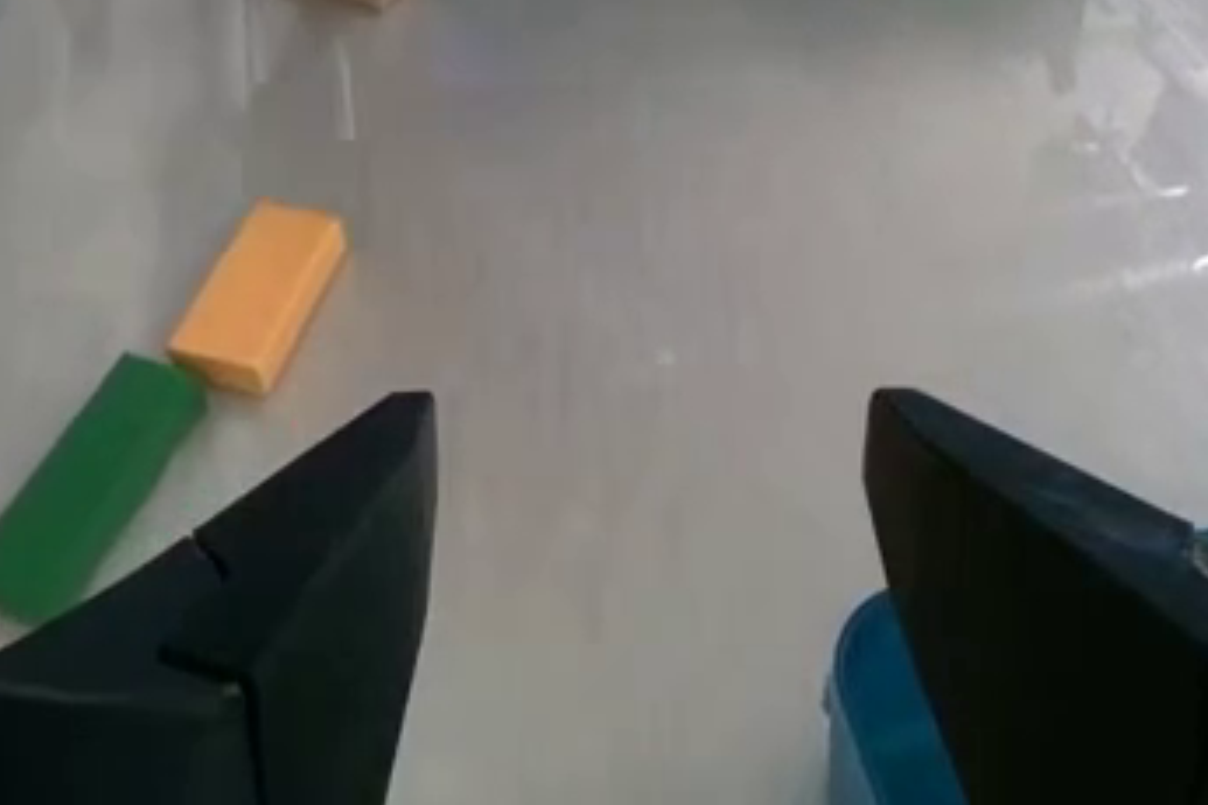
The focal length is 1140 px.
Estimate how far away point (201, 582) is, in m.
0.067
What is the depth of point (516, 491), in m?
0.306
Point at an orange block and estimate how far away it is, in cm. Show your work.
Pixel: (246, 316)
Edge pixels: (211, 382), (308, 212)
Apparent span = √((308 - 211)² + (382 - 212)²) = 196 px
Real span ≈ 6.1 cm
Distance from the camera = focal length × real span / apparent span = 1140 × 6.1 / 196 = 35.5 cm
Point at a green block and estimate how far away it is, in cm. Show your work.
Pixel: (29, 568)
Edge pixels: (44, 460), (129, 522)
Apparent span = √((129 - 44)² + (522 - 460)²) = 105 px
Real span ≈ 2.8 cm
Distance from the camera = focal length × real span / apparent span = 1140 × 2.8 / 105 = 30.4 cm
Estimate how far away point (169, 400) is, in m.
0.312
